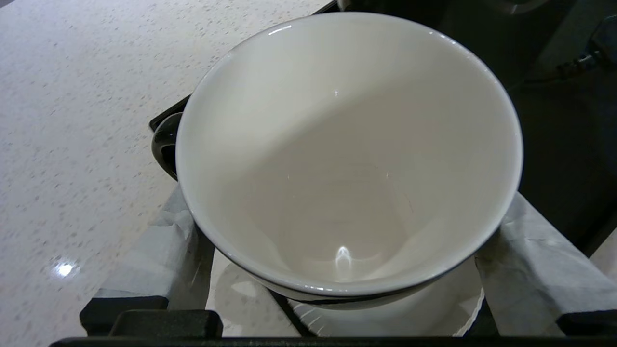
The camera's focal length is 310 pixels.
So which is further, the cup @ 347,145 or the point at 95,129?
The point at 95,129 is deeper.
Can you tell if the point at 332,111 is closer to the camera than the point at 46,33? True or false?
True
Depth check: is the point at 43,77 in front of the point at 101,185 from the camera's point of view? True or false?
False
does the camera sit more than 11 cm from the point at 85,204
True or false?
True
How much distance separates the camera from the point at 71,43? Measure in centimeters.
34.9 cm or so.
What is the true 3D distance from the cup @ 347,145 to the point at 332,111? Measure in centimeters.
Looks like 1.9 cm.
